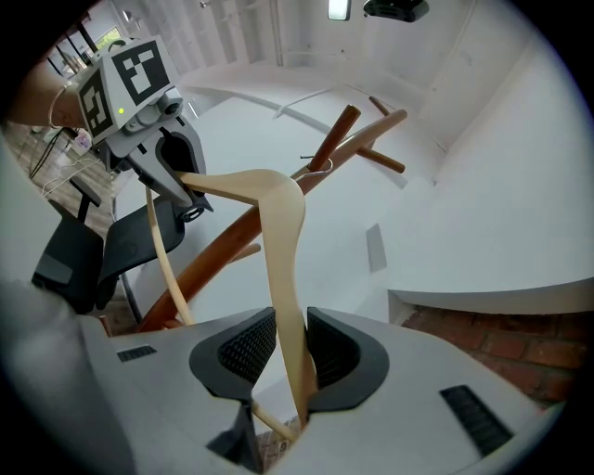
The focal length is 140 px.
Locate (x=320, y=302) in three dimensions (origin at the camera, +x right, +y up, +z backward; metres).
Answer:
(0.112, -0.309, -0.623)

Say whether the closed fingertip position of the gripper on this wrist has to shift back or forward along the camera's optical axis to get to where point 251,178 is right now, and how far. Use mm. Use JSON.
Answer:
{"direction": "forward", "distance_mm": 31}

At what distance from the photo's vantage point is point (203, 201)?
0.57 metres

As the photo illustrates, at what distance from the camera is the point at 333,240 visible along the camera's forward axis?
2.367 ft

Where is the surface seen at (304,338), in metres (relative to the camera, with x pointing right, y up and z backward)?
(0.006, -0.078, -0.095)

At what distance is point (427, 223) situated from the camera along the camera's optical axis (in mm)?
560

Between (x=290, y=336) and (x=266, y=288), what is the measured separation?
618mm

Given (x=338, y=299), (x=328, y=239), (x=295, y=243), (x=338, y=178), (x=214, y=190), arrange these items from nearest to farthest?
(x=295, y=243) < (x=214, y=190) < (x=338, y=299) < (x=328, y=239) < (x=338, y=178)

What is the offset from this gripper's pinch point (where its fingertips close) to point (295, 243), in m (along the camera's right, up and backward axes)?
(0.006, 0.048, -0.011)

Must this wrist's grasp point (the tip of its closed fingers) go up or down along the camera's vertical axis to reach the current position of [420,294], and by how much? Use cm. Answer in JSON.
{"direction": "down", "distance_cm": 12.5}

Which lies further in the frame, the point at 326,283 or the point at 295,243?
the point at 326,283

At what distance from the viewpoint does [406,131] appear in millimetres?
897

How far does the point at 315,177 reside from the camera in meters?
0.17

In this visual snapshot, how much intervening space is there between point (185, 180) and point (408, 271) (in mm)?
677

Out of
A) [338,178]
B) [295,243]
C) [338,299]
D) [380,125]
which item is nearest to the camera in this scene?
[295,243]

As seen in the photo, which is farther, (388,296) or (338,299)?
(338,299)

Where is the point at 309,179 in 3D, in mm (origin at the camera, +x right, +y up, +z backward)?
(16, 73, -168)

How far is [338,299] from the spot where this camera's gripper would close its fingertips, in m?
0.61

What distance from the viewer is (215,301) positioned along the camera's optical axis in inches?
25.61

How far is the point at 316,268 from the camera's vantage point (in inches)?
26.77

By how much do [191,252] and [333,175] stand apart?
3.261ft

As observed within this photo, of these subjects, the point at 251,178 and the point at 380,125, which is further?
the point at 380,125

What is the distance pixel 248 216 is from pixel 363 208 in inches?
30.55

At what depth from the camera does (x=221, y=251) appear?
5.62 inches

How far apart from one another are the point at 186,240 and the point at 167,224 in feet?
0.86

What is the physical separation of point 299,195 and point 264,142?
110.7 cm

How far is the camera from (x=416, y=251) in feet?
1.59
